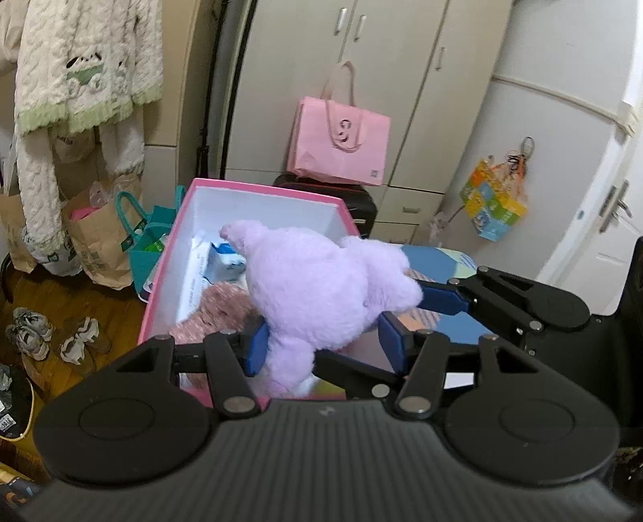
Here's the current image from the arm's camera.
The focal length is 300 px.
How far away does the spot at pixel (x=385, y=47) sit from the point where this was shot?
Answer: The camera is 886 millimeters from the spot at pixel (x=385, y=47).
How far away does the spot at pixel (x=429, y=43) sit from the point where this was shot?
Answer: The camera is 899 millimeters from the spot at pixel (x=429, y=43).
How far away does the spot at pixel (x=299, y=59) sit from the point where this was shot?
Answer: The camera is 849 millimeters from the spot at pixel (x=299, y=59).
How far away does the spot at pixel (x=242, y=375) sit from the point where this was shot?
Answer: The camera is 74 millimeters from the spot at pixel (x=242, y=375).
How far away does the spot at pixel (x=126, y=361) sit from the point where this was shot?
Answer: The camera is 74 millimeters from the spot at pixel (x=126, y=361).
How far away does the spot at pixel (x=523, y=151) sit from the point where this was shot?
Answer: The camera is 945 millimeters from the spot at pixel (x=523, y=151).
